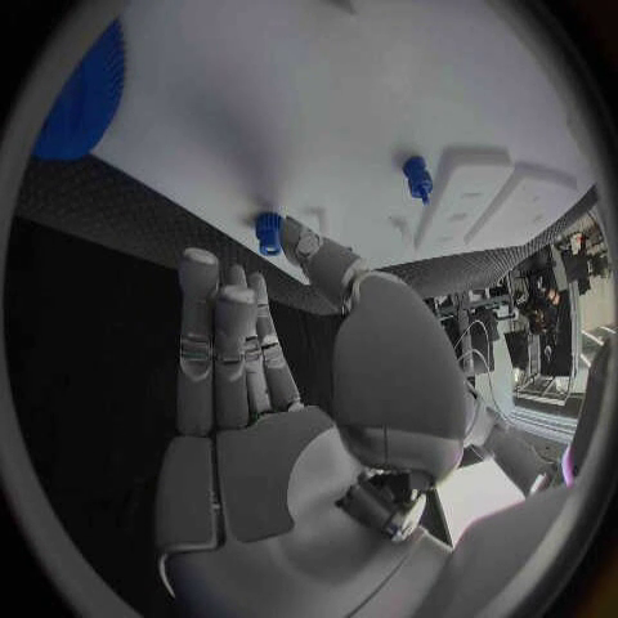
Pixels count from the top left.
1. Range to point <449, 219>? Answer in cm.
Maybe 11.1 cm.
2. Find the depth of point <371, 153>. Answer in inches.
The camera is 2.9 in from point <371, 153>.
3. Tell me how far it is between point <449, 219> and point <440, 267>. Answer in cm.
Straight line: 18.2 cm.
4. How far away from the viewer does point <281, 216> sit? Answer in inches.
It's about 4.7 in away.
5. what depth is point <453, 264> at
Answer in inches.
Approximately 9.3 in.
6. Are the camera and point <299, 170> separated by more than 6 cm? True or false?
true
